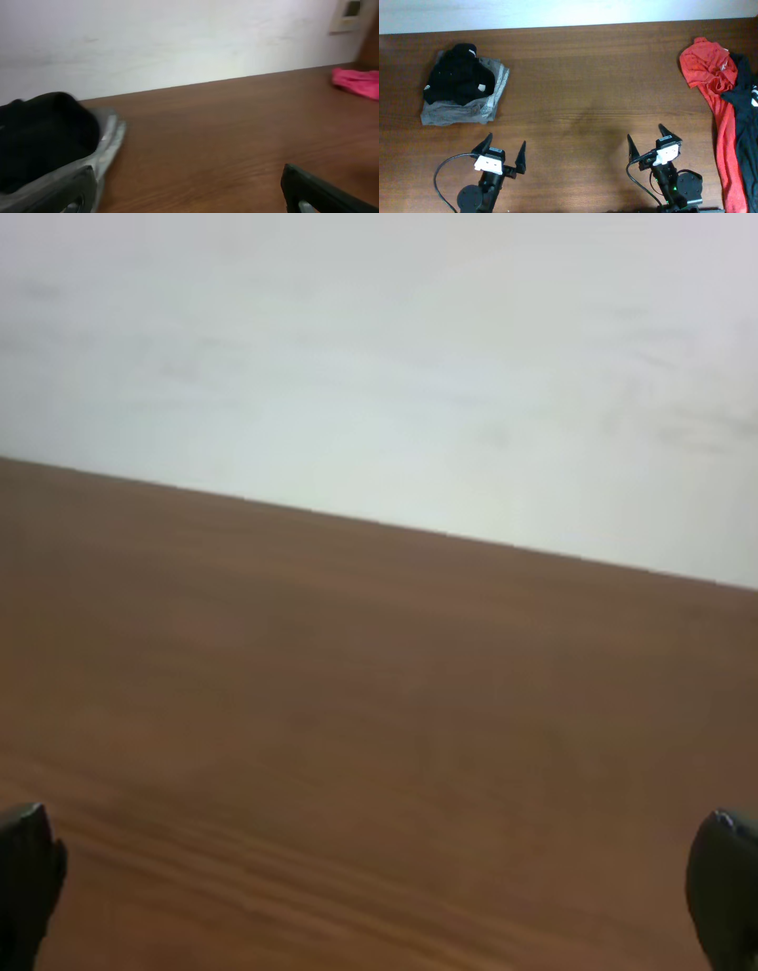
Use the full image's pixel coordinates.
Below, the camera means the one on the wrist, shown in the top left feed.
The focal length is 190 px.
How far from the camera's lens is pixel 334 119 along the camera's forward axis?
46.0 cm

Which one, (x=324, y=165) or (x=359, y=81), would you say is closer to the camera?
(x=324, y=165)

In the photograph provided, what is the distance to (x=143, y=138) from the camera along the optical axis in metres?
0.407

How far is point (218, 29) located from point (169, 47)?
166 mm

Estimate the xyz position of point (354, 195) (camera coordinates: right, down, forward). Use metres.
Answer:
(0.243, 0.131, 0.281)

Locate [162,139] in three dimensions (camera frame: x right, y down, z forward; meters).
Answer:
(-0.058, 0.068, 0.404)

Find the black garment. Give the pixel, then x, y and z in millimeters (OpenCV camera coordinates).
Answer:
[41, 143], at (-225, 54, 288)

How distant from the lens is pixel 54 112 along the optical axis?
1.114 feet

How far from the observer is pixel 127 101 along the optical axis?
56.1 centimetres

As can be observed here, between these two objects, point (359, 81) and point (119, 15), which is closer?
point (119, 15)

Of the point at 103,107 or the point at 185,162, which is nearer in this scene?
the point at 185,162

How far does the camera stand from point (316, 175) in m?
0.315

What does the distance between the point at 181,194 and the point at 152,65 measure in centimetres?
41.6

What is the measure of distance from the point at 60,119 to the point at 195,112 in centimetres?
29.3

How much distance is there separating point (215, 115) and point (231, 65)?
0.274 m

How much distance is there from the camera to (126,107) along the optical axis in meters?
0.528

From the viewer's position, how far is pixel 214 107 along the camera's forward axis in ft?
1.723

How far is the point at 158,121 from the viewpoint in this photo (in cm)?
46.4
